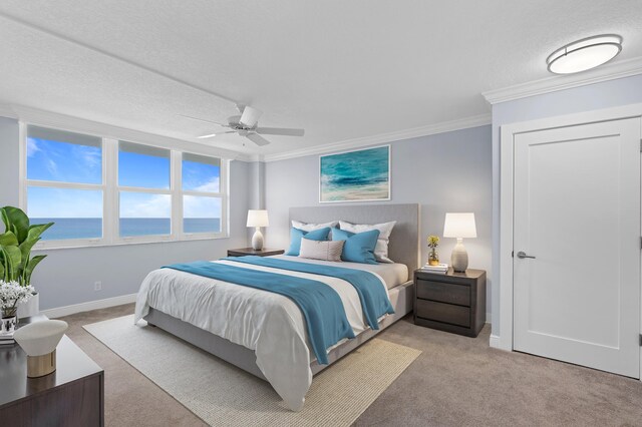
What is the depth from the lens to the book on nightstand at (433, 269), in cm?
354.5
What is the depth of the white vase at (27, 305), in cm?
214.5
